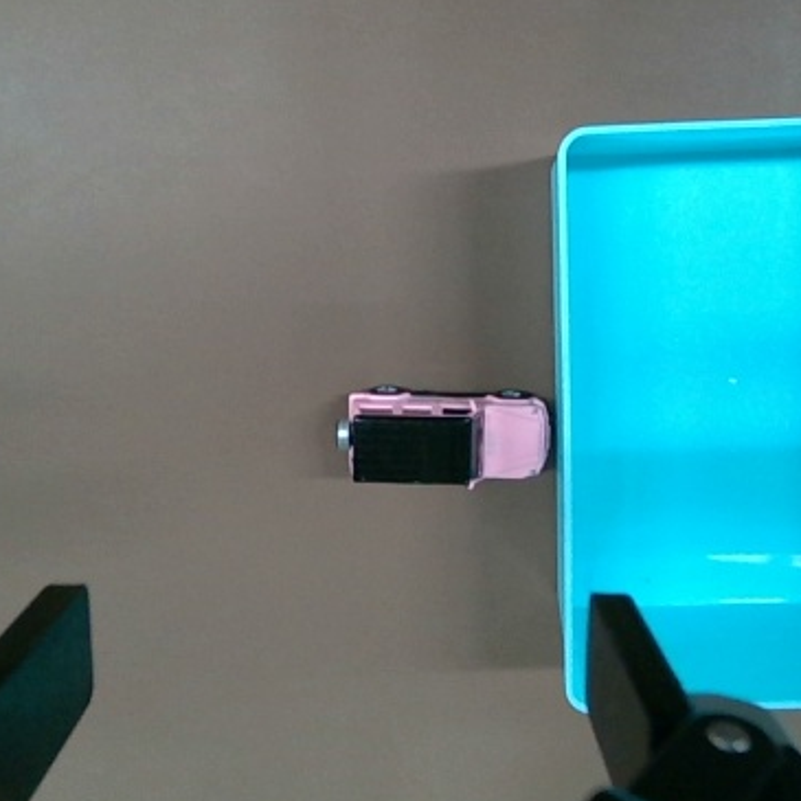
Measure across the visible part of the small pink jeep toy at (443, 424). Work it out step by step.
True span: about 5.5 cm
Endpoints: (441, 482), (445, 392)
Apparent span = sqrt((445 - 441)^2 + (482 - 392)^2) = 90 px
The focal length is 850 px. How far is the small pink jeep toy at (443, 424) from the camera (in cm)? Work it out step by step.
Distance = focal length * true span / apparent span = 850 * 5.5 / 90 = 51.9 cm
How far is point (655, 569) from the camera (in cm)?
56.1
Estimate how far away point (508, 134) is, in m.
0.525
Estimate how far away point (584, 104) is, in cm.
52.1
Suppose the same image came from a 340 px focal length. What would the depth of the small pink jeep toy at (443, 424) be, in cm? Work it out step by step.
Distance = focal length * true span / apparent span = 340 * 5.5 / 90 = 20.8 cm
